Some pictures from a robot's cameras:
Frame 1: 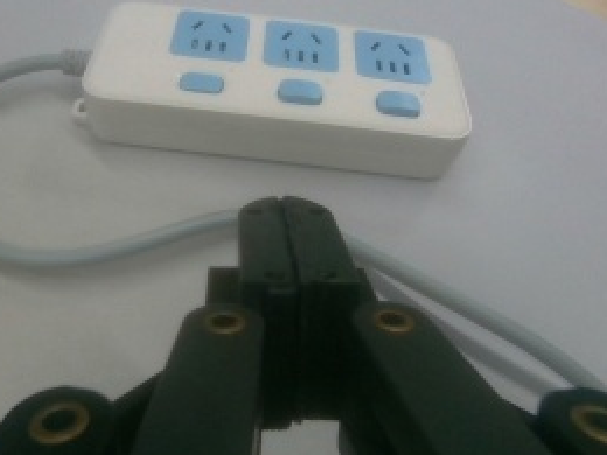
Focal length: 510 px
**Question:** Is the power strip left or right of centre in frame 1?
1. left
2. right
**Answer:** 1

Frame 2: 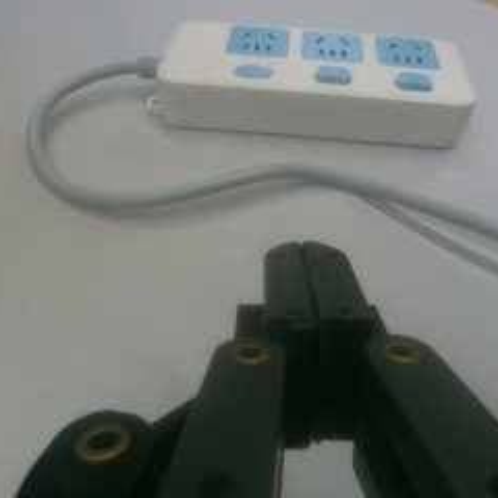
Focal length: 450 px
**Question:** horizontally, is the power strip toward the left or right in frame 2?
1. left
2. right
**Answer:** 2

